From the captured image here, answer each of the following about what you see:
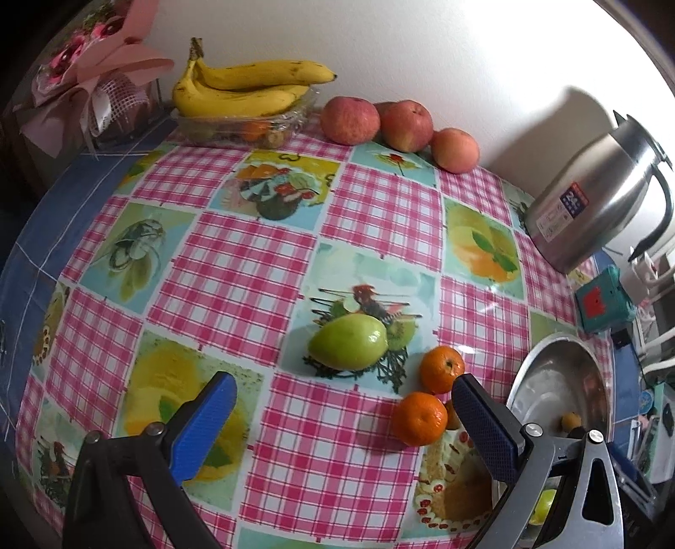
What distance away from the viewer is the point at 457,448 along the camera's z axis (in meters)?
0.177

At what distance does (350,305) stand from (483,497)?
22.1 cm

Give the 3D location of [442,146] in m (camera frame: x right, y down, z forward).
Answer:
(0.139, -0.209, 0.296)

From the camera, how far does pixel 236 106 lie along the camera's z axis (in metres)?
0.228

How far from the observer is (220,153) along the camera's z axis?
26.9 cm

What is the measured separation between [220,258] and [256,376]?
10.9cm

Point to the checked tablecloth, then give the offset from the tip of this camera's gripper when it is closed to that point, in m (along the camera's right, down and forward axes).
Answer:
(236,275), offset (-0.090, -0.054, 0.078)

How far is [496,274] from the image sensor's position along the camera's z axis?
0.256 meters

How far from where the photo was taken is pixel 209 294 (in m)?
0.197

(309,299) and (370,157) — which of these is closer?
(309,299)

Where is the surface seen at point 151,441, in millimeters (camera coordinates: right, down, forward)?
(-60, 45, 55)

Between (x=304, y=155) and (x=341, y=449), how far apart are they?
1.042 feet

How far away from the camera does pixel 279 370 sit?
0.184 meters

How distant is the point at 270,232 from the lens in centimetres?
23.1

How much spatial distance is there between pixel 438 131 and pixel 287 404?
0.387 meters

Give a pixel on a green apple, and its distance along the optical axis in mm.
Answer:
[348, 349], 167 mm

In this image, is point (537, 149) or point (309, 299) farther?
point (537, 149)

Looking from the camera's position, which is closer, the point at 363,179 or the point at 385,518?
the point at 385,518

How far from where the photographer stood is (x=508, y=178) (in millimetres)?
358
